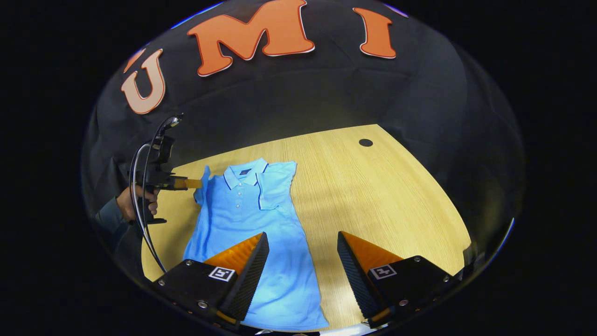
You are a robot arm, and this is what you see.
Find the light blue polo shirt. Give the pixel, then the depth in cm.
Answer:
<252, 219>, 33 cm
How far does the surface at <371, 107> sit from the surface at <184, 142>? Roughly is fine.
Answer:
It's about 82 cm.
